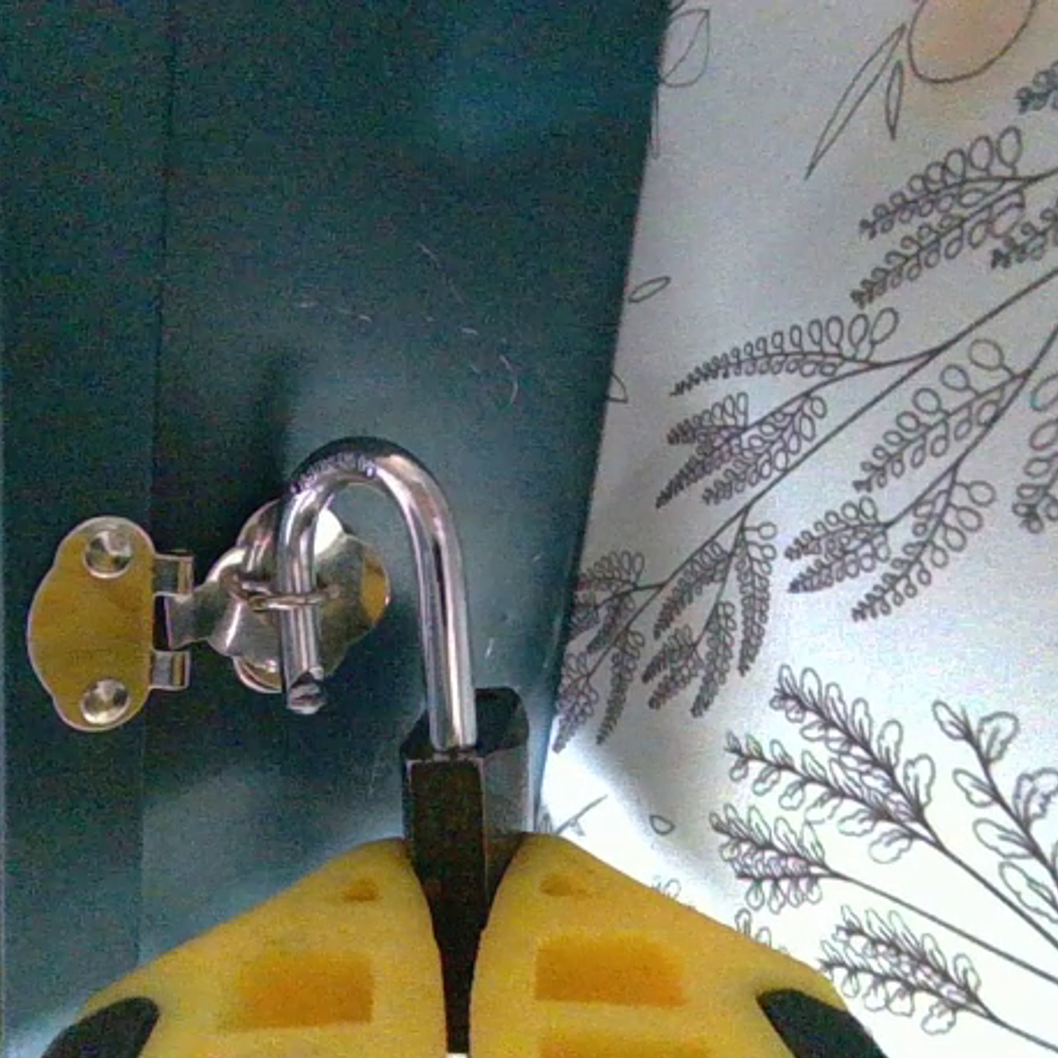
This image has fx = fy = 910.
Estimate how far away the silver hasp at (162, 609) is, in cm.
9.9
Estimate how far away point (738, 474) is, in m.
0.10
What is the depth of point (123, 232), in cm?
8.3
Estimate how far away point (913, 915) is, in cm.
8.6
